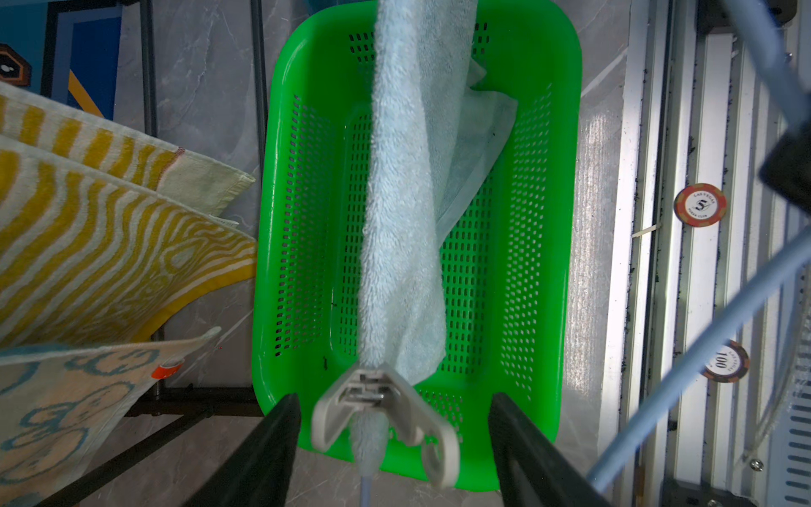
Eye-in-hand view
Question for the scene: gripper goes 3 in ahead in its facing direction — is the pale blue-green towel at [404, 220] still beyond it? no
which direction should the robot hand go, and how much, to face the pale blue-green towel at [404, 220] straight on right: 0.1 in, up: 1.8 in
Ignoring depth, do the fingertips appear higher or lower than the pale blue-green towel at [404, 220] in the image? lower
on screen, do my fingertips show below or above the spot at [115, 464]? above
